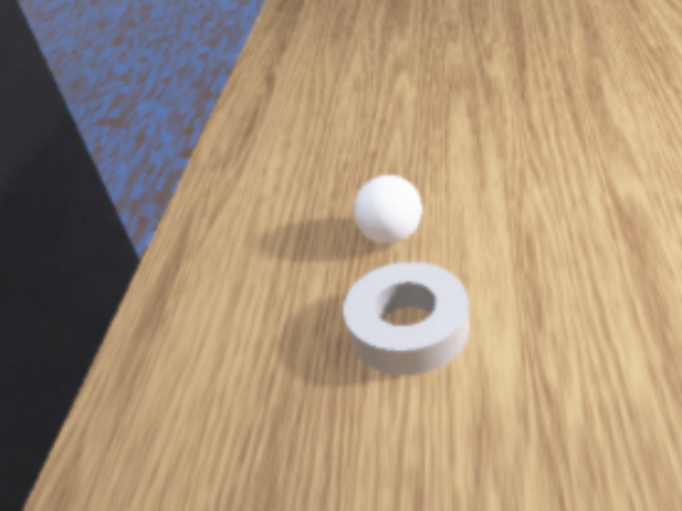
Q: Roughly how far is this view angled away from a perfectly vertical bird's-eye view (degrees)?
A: Approx. 50 deg
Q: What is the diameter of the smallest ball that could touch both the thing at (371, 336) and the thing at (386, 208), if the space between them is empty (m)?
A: Approx. 0.028m
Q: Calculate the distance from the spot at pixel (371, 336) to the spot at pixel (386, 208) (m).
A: Approx. 0.087m
